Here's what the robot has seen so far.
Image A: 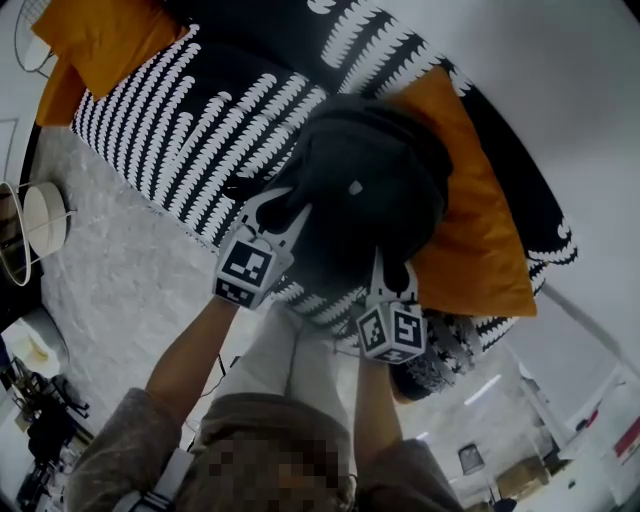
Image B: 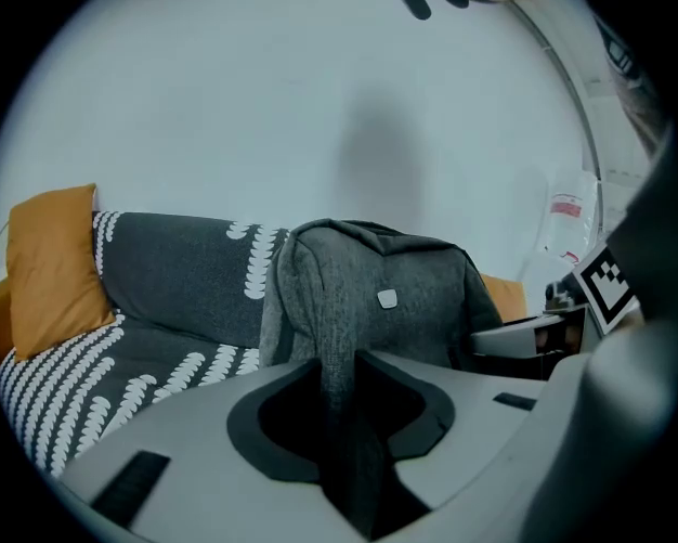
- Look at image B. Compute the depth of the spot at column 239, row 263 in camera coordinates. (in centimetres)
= 32.8
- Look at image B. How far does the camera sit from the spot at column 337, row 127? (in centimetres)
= 31.3
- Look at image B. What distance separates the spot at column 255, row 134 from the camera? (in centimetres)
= 29.2
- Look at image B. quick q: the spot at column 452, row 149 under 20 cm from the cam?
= no
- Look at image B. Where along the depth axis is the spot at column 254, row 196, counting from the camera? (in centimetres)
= 34.8
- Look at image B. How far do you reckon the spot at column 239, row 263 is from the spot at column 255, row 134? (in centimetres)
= 30.6
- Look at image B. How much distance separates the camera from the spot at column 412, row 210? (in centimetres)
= 41.7
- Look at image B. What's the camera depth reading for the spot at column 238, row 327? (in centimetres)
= 35.0
